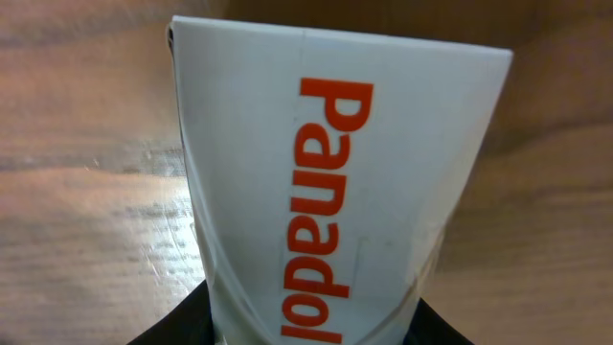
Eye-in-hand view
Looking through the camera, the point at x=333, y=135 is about 0.052 m away.
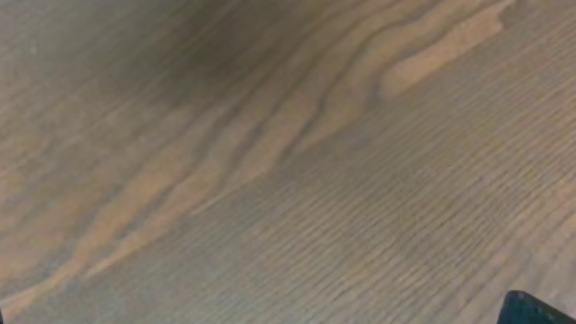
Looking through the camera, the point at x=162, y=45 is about 0.340 m away.
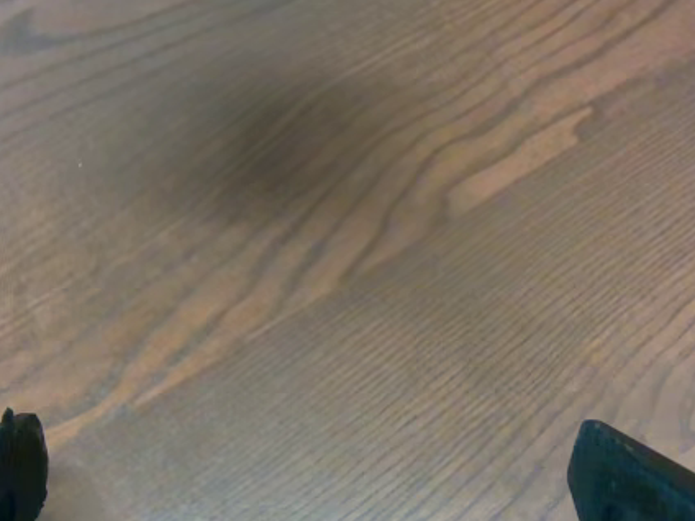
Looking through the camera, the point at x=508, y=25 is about 0.385 m away.
